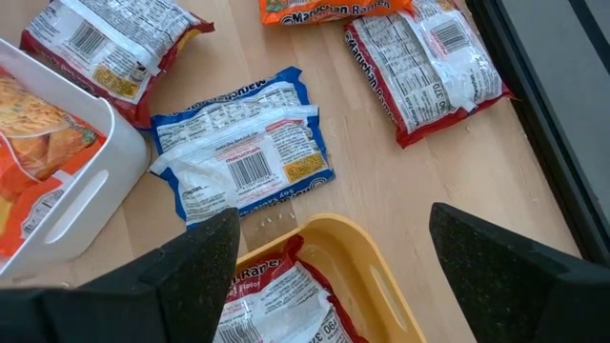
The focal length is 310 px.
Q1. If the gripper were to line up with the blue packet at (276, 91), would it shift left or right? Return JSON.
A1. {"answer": "left"}

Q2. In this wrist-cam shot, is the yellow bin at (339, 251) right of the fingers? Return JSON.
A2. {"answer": true}

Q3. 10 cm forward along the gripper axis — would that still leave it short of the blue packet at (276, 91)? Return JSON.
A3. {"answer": true}

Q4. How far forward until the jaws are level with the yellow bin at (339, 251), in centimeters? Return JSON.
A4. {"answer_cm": 11.9}

